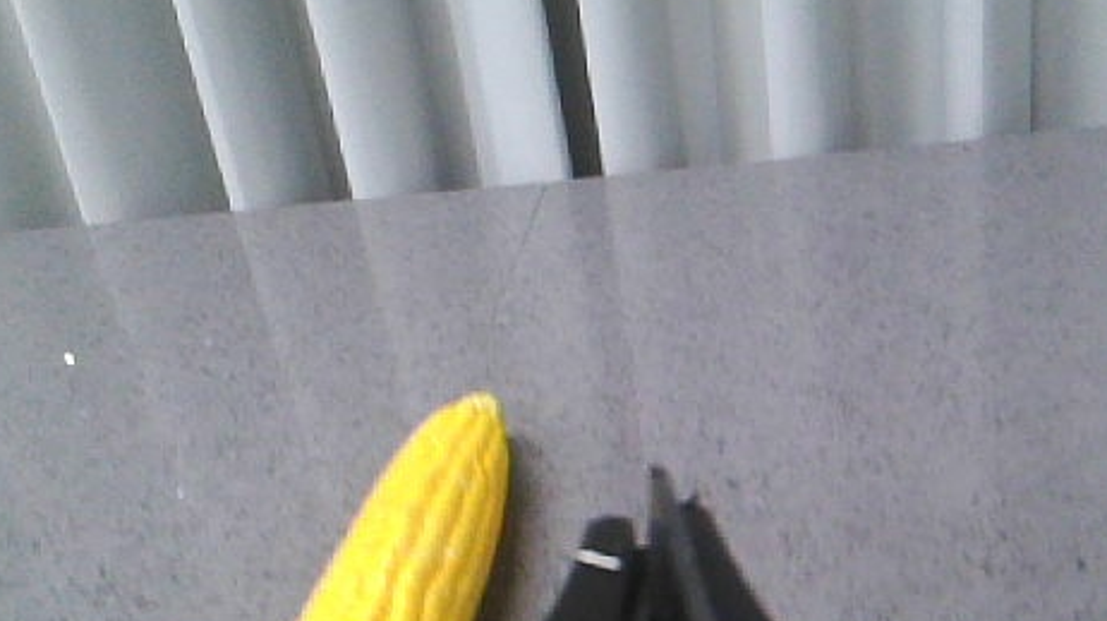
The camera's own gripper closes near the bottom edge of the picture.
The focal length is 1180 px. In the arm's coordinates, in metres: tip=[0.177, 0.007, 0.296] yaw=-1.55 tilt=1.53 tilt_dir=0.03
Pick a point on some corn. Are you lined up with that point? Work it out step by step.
Corn: pixel (398, 586)
Spot straight below the gripper: below the picture
Error right in the picture ≈ -0.096 m
Error up in the picture ≈ 0.186 m
Picture right, in the arm's axes = (cos(yaw), sin(yaw)) = (cos(-1.55), sin(-1.55)) = (0.021, -1.000)
Picture up, in the arm's axes = (-sin(yaw), cos(yaw)) = (1.000, 0.021)
Move = error right × picture right + error up × picture up = -0.096 × (0.021, -1.000) + 0.186 × (1.000, 0.021) = (0.184, 0.100) m
New position = tip + move = (0.177, 0.007) + (0.184, 0.100) = (0.361, 0.107) m
Distance to move = √(0.184² + 0.100²) = 0.209 m
Lined up (within 0.02 m)? 0.209 ≥ 0.02, so no
